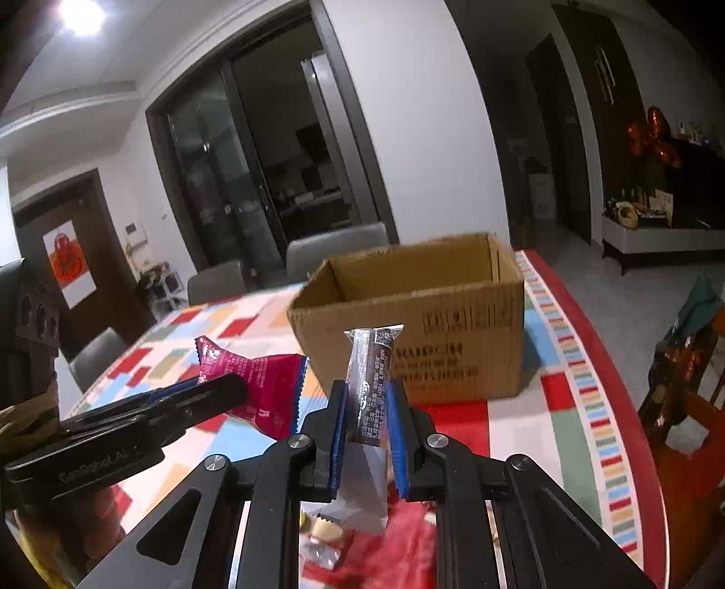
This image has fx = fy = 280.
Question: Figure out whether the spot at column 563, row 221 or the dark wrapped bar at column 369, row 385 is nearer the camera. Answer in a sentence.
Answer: Of the dark wrapped bar at column 369, row 385 and the spot at column 563, row 221, the camera is closer to the dark wrapped bar at column 369, row 385.

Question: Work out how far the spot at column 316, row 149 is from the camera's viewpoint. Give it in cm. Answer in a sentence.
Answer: Along the camera's viewing axis, the spot at column 316, row 149 is 325.3 centimetres out.

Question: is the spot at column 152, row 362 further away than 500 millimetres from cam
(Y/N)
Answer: Y

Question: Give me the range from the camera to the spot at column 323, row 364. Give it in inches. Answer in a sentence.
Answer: The depth of the spot at column 323, row 364 is 12.0 inches.

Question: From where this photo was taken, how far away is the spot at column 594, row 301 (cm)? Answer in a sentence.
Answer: The spot at column 594, row 301 is at a depth of 138.6 centimetres.

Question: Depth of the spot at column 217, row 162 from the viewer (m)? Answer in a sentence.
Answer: The spot at column 217, row 162 has a depth from the camera of 1.516 metres.

